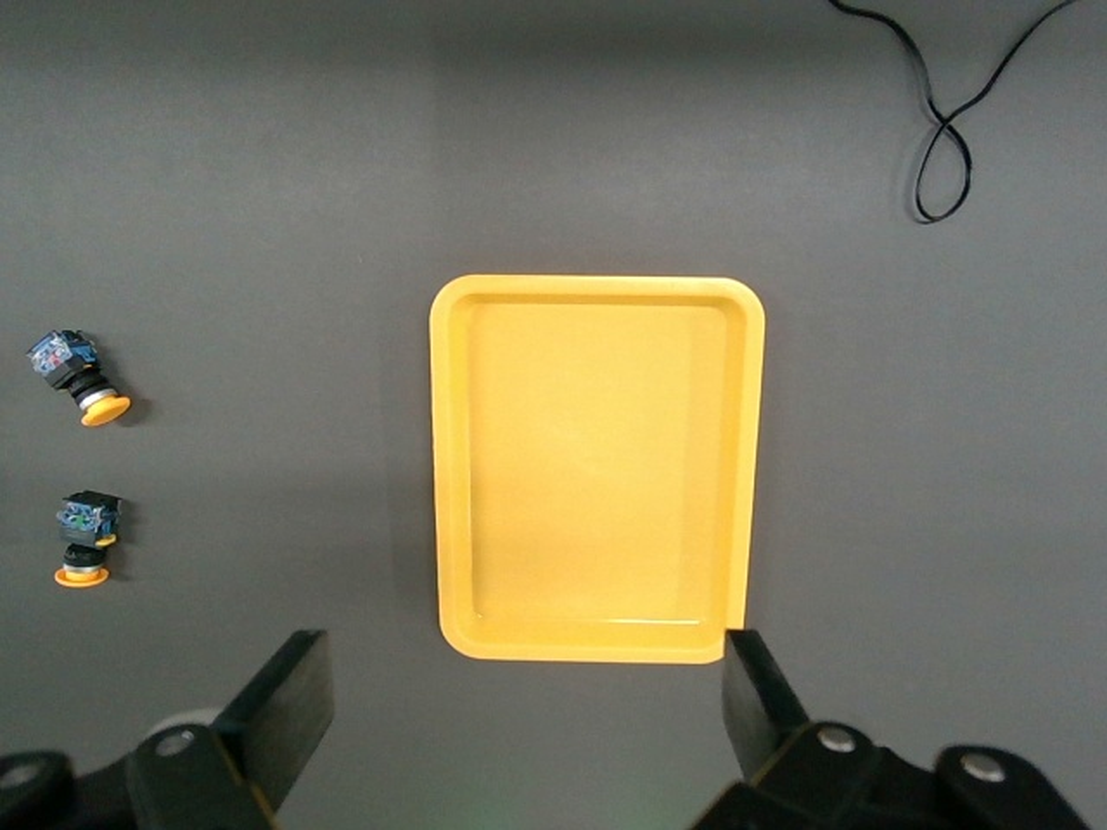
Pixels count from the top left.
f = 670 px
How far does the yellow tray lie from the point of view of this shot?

0.564 metres

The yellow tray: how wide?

0.260 metres

